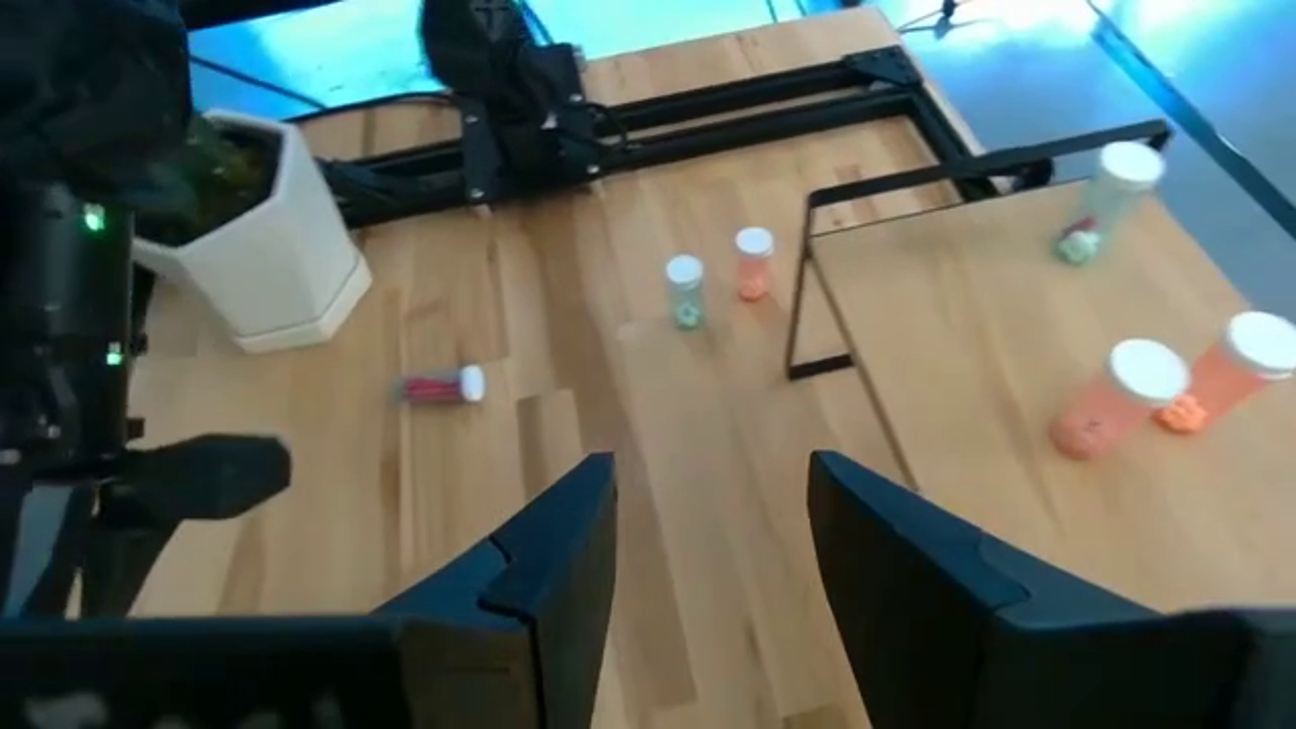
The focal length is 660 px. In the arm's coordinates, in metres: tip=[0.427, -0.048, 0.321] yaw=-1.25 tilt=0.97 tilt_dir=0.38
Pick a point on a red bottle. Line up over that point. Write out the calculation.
Red bottle: pixel (438, 385)
Where the gripper would land: (730, 718)
Offset right in the picture ≈ -0.205 m
Offset up in the picture ≈ 0.220 m
Picture right, in the arm's axes = (cos(yaw), sin(yaw)) = (cos(-1.25), sin(-1.25)) = (0.315, -0.949)
Picture up, in the arm's axes = (-sin(yaw), cos(yaw)) = (0.949, 0.315)
Move = offset right × picture right + offset up × picture up = -0.205 × (0.315, -0.949) + 0.220 × (0.949, 0.315) = (0.144, 0.264) m
New position = tip + move = (0.427, -0.048) + (0.144, 0.264) = (0.571, 0.216) m
Distance to move = √(0.144² + 0.264²) = 0.301 m
Lined up already (within 0.02 m)? 0.301 ≥ 0.02, so no
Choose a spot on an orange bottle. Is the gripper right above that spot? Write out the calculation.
Orange bottle: pixel (756, 268)
Where the gripper would land: (730, 718)
Offset right in the picture ≈ 0.037 m
Offset up in the picture ≈ 0.298 m
Picture right, in the arm's axes = (cos(yaw), sin(yaw)) = (cos(-1.25), sin(-1.25)) = (0.315, -0.949)
Picture up, in the arm's axes = (-sin(yaw), cos(yaw)) = (0.949, 0.315)
Move = offset right × picture right + offset up × picture up = 0.037 × (0.315, -0.949) + 0.298 × (0.949, 0.315) = (0.294, 0.059) m
New position = tip + move = (0.427, -0.048) + (0.294, 0.059) = (0.721, 0.011) m
Distance to move = √(0.294² + 0.059²) = 0.300 m
Lined up (within 0.02 m)? 0.300 ≥ 0.02, so no
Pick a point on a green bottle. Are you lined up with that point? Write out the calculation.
Green bottle: pixel (1102, 207)
Where the gripper would land: (730, 718)
Offset right in the picture ≈ 0.195 m
Offset up in the picture ≈ 0.201 m
Picture right, in the arm's axes = (cos(yaw), sin(yaw)) = (cos(-1.25), sin(-1.25)) = (0.315, -0.949)
Picture up, in the arm's axes = (-sin(yaw), cos(yaw)) = (0.949, 0.315)
Move = offset right × picture right + offset up × picture up = 0.195 × (0.315, -0.949) + 0.201 × (0.949, 0.315) = (0.252, -0.122) m
New position = tip + move = (0.427, -0.048) + (0.252, -0.122) = (0.679, -0.170) m
Distance to move = √(0.252² + (-0.122)²) = 0.280 m
Lined up (within 0.02 m)? 0.280 ≥ 0.02, so no
